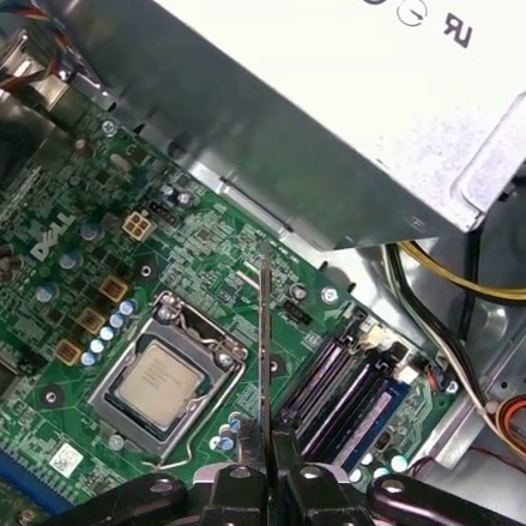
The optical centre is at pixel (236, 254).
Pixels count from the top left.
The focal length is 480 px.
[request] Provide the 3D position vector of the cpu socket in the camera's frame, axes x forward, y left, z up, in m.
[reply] (0.222, 0.026, -0.050)
